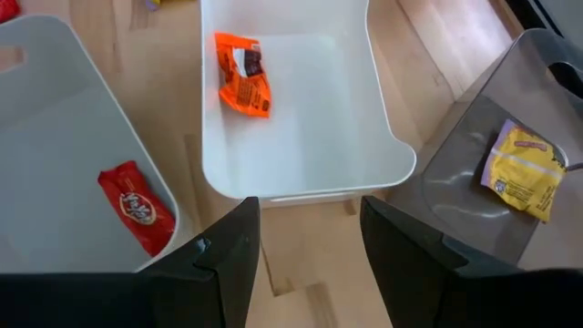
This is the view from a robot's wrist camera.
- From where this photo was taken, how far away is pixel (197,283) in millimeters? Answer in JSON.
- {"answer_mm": 47}
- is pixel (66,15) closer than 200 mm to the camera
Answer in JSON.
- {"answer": false}
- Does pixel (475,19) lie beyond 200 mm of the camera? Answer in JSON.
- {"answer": true}
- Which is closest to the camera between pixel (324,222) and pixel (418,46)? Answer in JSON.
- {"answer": "pixel (324,222)"}
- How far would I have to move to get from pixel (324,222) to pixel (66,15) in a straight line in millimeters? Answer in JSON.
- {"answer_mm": 330}
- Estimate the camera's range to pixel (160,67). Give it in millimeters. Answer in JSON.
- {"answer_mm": 291}
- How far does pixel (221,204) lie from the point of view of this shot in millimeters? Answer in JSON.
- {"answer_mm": 255}
